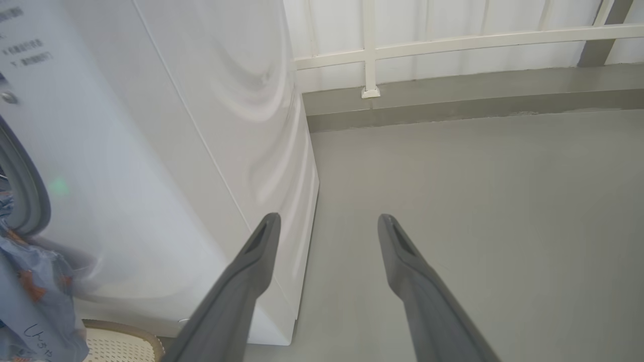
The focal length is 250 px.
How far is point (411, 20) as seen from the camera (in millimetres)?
827

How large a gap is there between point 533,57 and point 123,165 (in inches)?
49.70

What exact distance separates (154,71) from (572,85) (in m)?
1.149

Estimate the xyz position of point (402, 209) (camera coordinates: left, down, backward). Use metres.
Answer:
(-0.190, 0.018, -0.597)

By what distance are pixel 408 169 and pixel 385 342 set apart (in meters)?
0.461

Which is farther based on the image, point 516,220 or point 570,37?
point 570,37

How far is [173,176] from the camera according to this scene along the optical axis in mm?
169

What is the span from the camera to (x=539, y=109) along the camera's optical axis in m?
0.789

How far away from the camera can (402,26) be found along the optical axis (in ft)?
2.754

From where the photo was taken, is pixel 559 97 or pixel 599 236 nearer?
pixel 599 236

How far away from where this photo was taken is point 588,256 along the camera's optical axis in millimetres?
436

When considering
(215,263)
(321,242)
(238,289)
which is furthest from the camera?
(321,242)

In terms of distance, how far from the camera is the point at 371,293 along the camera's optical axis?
460 millimetres

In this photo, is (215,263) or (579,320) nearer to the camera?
(215,263)

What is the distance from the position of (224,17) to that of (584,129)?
3.117 ft

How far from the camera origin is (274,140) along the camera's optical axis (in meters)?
0.369

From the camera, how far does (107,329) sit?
0.347 metres

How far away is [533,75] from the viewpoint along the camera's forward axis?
85.8 cm

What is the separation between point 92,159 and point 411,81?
1.063 metres

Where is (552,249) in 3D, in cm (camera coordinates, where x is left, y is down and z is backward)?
(-43.2, 8.9, -46.0)

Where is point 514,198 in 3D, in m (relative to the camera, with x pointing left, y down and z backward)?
(-0.434, -0.007, -0.561)

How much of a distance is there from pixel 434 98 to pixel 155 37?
2.942ft

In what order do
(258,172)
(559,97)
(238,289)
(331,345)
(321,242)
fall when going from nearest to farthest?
(238,289) → (258,172) → (331,345) → (321,242) → (559,97)
